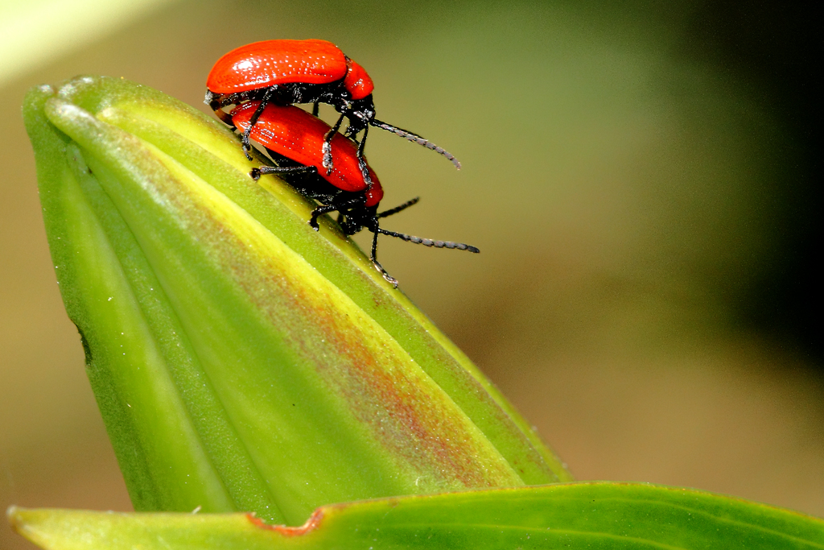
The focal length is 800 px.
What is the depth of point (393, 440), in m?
0.02
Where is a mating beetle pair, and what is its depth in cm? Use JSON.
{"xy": [307, 134], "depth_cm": 3.0}
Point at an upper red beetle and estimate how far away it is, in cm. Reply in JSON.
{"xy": [302, 87], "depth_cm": 3.4}
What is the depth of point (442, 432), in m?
0.02
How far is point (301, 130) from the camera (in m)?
0.03
